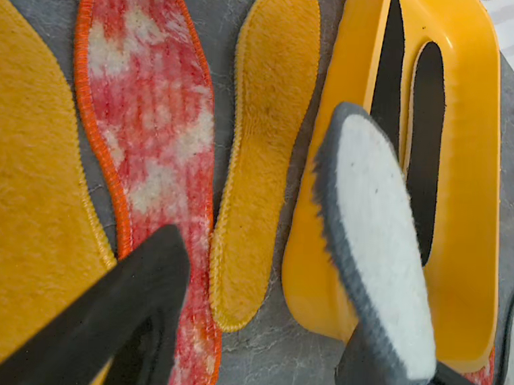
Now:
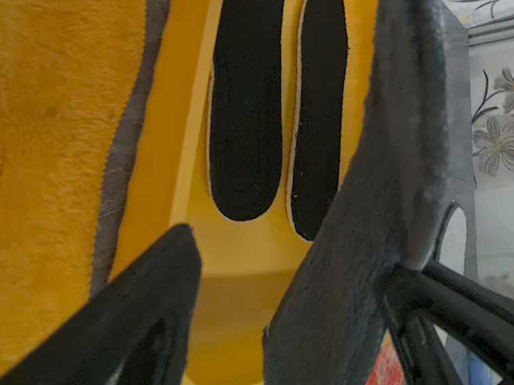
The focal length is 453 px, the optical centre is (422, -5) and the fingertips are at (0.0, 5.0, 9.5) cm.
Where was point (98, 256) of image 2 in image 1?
[280, 228]
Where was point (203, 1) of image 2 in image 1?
[367, 45]
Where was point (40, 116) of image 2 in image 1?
[262, 112]
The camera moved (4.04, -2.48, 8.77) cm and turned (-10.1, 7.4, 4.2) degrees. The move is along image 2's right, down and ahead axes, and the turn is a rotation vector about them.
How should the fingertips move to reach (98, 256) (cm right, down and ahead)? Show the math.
Same point in image 1: (280, 228)
Lens distortion: small
Corrected for the turn = (280, 228) rotated by (10.1, -7.4, -4.2) degrees = (240, 154)
Disparity in x = 240 - 98 = 142 px
Pixels from centre = 240 - 422 = -182 px
Depth = (focal length × move right - pixels from centre × move ahead) / disparity = (453 × 4.04 - (-182) × 8.77) / 142 = (1830.12 - (-1596.14)) / 142 = 3426.26 / 142 = 24.1 cm
Right of the camera ≈ -17.3 cm
Down from the camera ≈ 13.1 cm
From the fingertips = (right, down, depth) - fingertips = (-17.3, 13.1, 24.1) - (0.0, 5.0, 9.5) = (-17.3, 8.1, 14.6) cm
Would closing now pinch that exact spot? no
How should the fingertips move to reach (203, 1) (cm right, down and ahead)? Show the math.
Same point in image 1: (367, 45)
Lens distortion: small
Corrected for the turn = (367, 45) rotated by (10.1, -7.4, -4.2) degrees = (308, -29)
Disparity in x = 308 - 203 = 105 px
Pixels from centre = 308 - 422 = -114 px
Depth = (focal length × move right - pixels from centre × move ahead) / disparity = (453 × 4.04 - (-114) × 8.77) / 105 = (1830.12 - (-999.78)) / 105 = 2829.9 / 105 = 27.0 cm
Right of the camera = (x - centre x) × depth / focal length = (203 - 422) × 27.0 / 453 = -13.1 cm
Down from the camera = (y - centre y) × depth / focal length = (1 - (-5)) × 27.0 / 453 = 0.4 cm
From the fingertips = (right, down, depth) - fingertips = (-13.1, 0.4, 27.0) - (0.0, 5.0, 9.5) = (-13.1, -4.6, 17.5) cm
Would closing now pinch that exact spot? no
